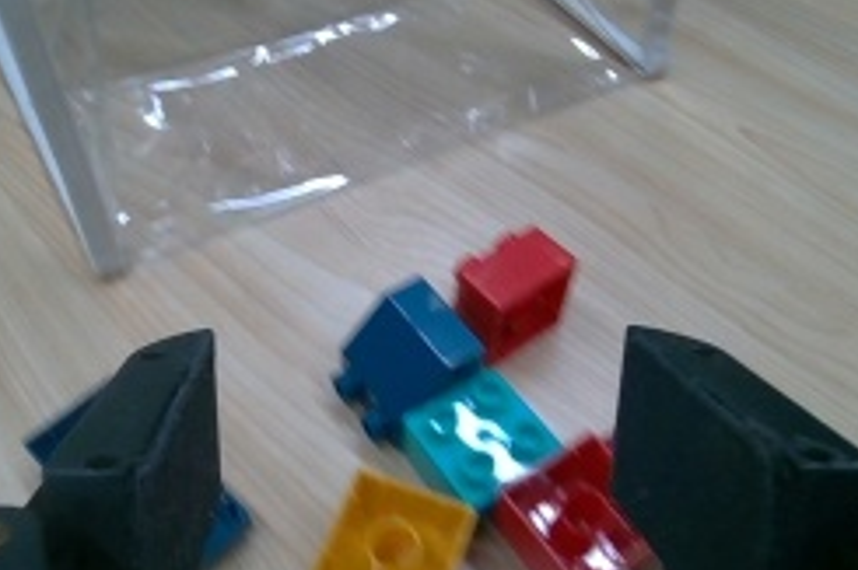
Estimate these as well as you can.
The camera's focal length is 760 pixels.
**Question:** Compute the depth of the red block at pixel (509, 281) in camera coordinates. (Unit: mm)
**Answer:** Roughly 220 mm.

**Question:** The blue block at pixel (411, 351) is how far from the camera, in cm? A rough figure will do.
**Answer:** Depth: 21 cm.

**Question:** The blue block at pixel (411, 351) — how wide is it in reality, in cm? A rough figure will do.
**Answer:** Close to 3 cm.

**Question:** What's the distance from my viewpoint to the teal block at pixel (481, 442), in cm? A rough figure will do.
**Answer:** I'd estimate 20 cm.

